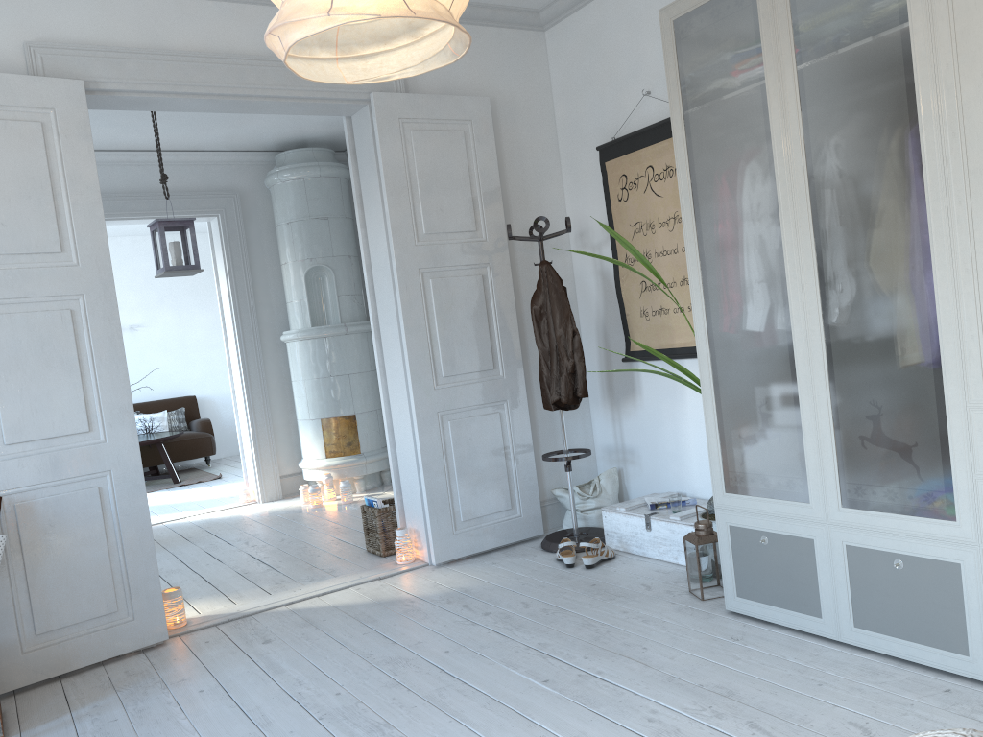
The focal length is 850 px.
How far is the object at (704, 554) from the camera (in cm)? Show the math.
Edge pixels: (697, 519), (705, 600)
Actual span ≈ 32.0 cm
Span in pixels = sqrt((705 - 697)^2 + (600 - 519)^2) = 81 px
Distance from the camera = focal length * actual span / span in pixels = 850 * 32.0 / 81 = 335.8 cm
